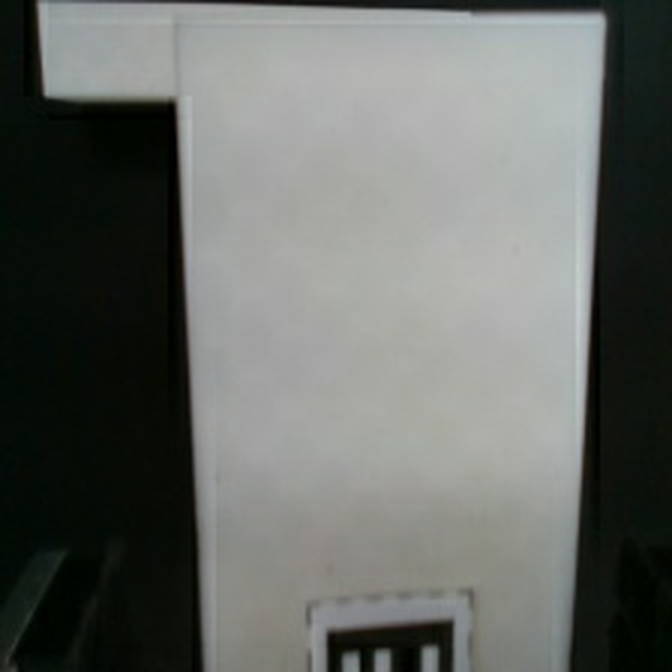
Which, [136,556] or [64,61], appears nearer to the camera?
[64,61]

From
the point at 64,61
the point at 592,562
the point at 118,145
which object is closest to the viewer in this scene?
the point at 64,61

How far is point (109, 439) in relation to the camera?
0.236 metres

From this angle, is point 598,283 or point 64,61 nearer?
point 64,61

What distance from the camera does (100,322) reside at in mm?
229

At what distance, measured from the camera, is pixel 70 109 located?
0.707 feet

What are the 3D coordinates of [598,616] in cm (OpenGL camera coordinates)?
(14.5, -9.0, -26.7)

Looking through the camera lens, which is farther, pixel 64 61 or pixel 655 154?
pixel 655 154

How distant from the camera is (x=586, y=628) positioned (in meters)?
0.267

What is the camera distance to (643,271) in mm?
246

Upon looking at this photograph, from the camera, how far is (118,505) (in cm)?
24.0

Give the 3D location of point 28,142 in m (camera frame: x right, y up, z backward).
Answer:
(-0.142, 0.048, -0.217)

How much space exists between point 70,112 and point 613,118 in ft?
0.848

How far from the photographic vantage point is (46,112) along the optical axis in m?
0.216

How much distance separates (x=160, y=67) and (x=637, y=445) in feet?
0.853

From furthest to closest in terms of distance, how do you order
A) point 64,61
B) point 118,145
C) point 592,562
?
point 592,562
point 118,145
point 64,61

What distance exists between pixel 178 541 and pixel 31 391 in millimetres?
81

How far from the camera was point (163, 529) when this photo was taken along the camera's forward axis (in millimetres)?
243

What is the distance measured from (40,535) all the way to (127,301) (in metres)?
0.082

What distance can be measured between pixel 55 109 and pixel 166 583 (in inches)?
5.49

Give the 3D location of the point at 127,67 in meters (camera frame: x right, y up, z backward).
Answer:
(-0.086, 0.060, -0.192)

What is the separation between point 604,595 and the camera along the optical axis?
10.47 inches

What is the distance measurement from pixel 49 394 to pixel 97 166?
0.068 meters
